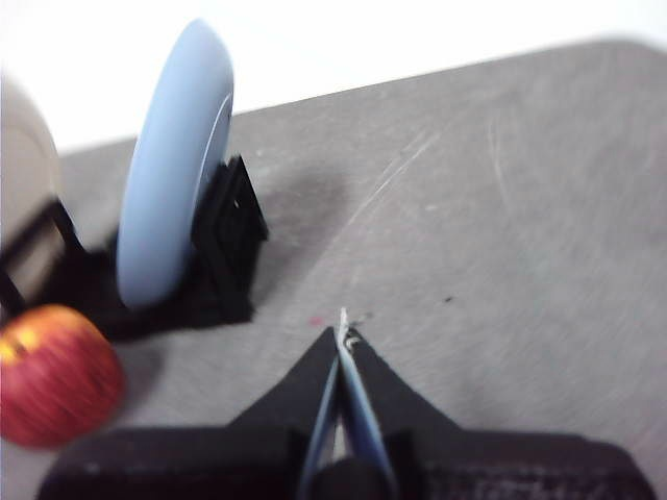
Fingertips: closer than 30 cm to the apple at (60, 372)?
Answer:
Yes
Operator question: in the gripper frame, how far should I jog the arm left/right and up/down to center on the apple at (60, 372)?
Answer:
Left: 14.7 cm; down: 7.8 cm
